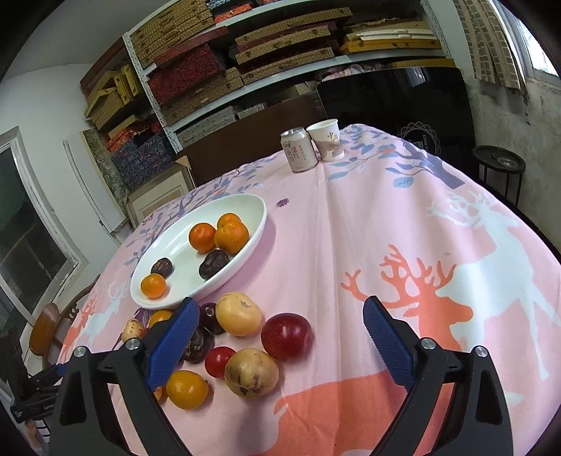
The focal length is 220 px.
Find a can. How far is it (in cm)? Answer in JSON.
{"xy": [298, 151], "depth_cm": 43.0}
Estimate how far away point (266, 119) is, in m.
1.06
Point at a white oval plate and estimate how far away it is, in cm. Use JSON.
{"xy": [172, 244], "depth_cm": 38.5}
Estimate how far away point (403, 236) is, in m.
0.20
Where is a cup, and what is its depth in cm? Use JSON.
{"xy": [326, 136], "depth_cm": 41.1}
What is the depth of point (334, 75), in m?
0.94
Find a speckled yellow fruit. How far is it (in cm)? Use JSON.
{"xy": [238, 314], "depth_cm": 17.4}
